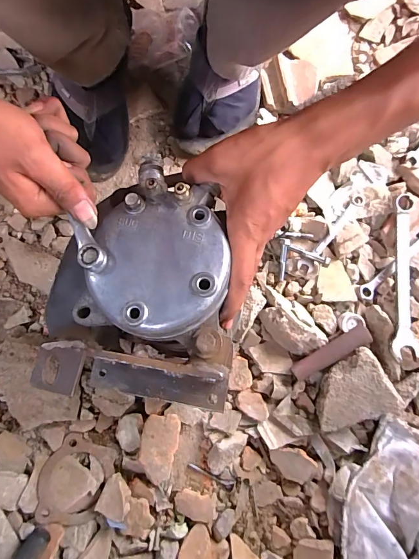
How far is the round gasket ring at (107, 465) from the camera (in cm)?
41.5
